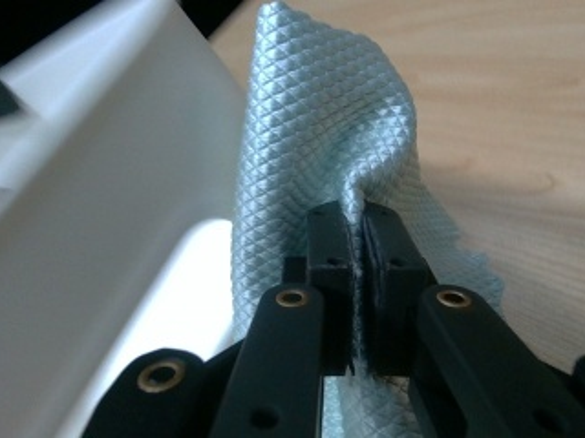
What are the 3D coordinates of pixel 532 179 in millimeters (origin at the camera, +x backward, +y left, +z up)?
(-177, -111, 18)

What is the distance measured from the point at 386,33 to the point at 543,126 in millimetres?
178

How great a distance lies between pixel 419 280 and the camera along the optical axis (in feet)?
0.24

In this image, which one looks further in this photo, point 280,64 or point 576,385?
point 280,64

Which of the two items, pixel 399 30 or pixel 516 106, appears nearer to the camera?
pixel 516 106

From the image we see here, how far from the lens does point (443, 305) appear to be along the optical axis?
67mm

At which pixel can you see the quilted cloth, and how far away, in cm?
(326, 119), 9.8 cm

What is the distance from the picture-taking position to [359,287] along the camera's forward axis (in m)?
0.09

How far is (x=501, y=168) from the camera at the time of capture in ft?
0.62

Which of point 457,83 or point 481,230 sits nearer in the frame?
point 481,230

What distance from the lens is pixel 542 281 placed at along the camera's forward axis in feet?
0.49

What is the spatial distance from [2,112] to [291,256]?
0.24 m

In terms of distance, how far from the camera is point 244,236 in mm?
101

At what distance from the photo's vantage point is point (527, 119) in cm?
19.8

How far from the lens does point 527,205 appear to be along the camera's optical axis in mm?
172

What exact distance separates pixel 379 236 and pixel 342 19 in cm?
36.5

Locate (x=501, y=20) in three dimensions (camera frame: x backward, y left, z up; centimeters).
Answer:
(-25.3, -13.8, 13.1)

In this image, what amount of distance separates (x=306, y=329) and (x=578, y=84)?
0.689 feet
